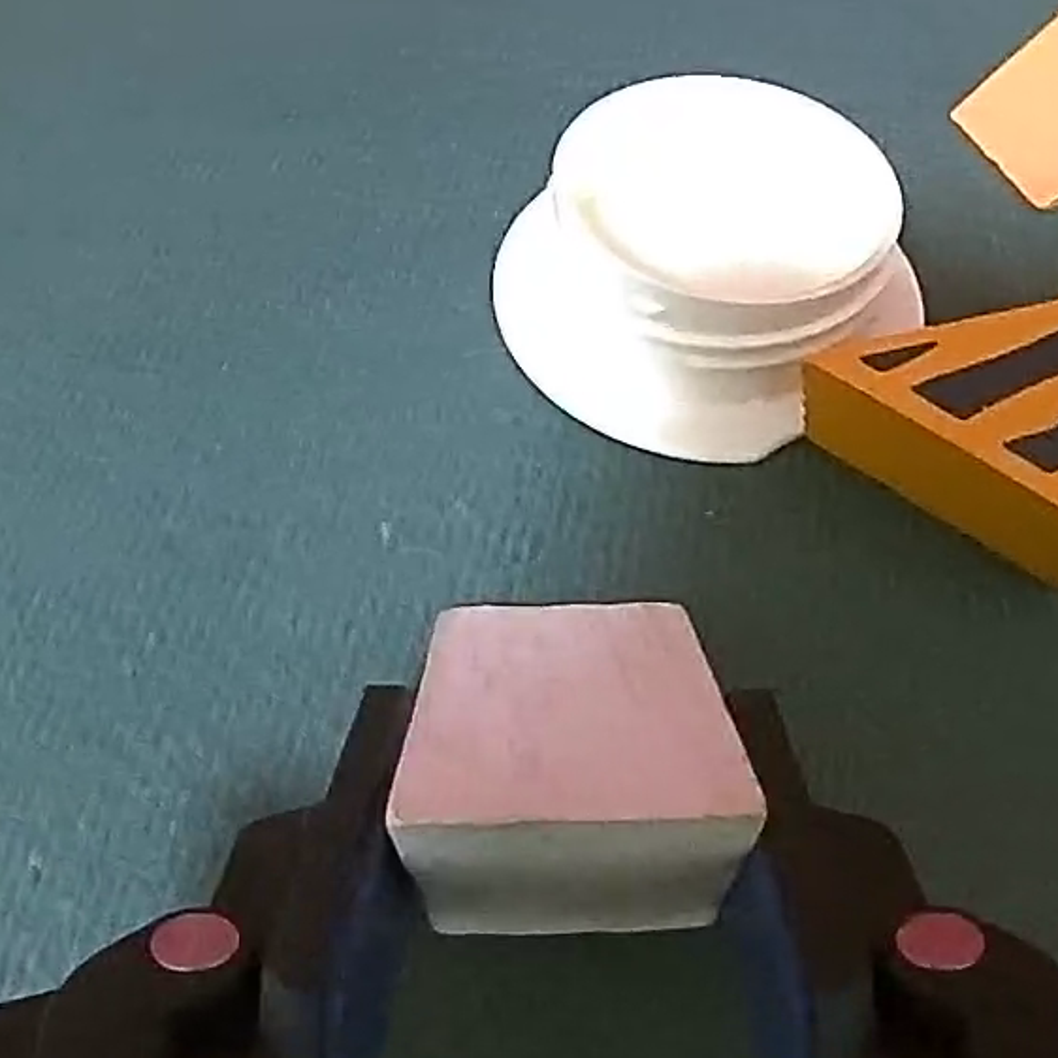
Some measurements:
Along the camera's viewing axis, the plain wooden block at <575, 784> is 0.094m out.
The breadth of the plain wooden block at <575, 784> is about 0.030m.
